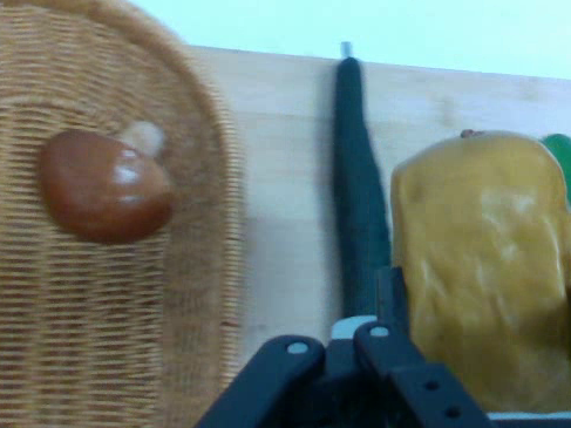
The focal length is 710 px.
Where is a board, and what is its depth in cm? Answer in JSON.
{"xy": [289, 176], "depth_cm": 46.7}
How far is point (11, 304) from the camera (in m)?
0.411
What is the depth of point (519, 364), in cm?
17.2
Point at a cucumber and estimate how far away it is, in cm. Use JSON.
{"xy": [360, 217], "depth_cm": 43.9}
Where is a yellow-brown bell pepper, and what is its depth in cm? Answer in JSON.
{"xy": [487, 259], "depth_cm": 17.5}
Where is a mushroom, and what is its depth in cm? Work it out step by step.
Position in the image: (106, 187)
Endpoints: (100, 135), (114, 243)
Apparent size = √((114 − 100)² + (243 − 135)²) = 109 px
Actual size ≈ 5.9 cm
Depth = focal length × actual size ÷ apparent size = 710 × 5.9 ÷ 109 = 38.4 cm
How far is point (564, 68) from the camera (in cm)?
53.1
